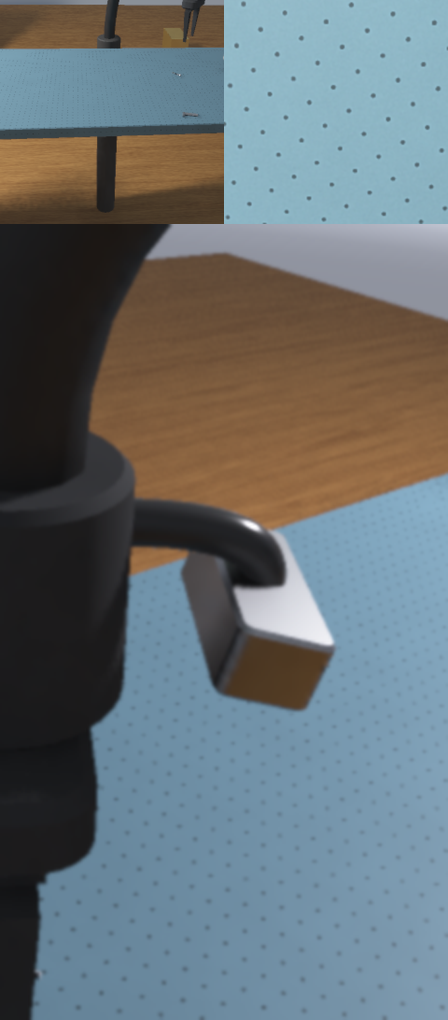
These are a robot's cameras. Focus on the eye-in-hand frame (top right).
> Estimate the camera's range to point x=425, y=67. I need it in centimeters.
It's about 23.3 centimeters away.
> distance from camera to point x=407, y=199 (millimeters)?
I'd say 247 millimeters.
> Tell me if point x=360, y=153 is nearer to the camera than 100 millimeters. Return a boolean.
false
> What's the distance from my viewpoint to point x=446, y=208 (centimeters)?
About 24.8 centimeters.
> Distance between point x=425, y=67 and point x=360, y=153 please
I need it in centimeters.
Approximately 5.0 centimeters.
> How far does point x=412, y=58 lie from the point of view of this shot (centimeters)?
Roughly 23.2 centimeters from the viewpoint.
